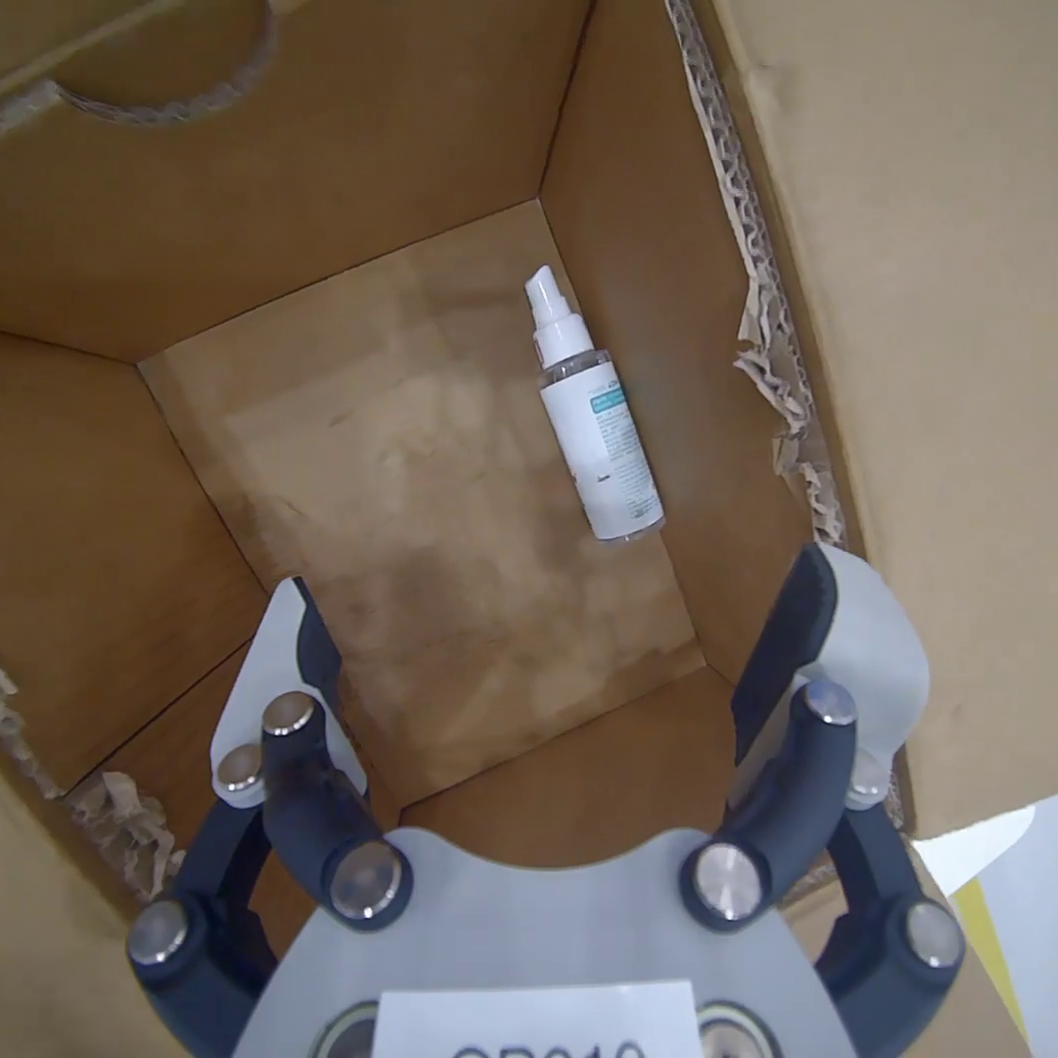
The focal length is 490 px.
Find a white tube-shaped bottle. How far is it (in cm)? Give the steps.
Location: (586, 406)
Edge pixels: (536, 272), (636, 536)
Span in the image = √((636 - 536)² + (536 - 272)²) = 282 px
Actual span ≈ 14.2 cm
Depth = focal length × actual span / span in the image = 490 × 14.2 / 282 = 24.7 cm
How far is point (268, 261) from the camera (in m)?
0.195
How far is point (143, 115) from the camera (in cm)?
10.7
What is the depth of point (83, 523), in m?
0.166
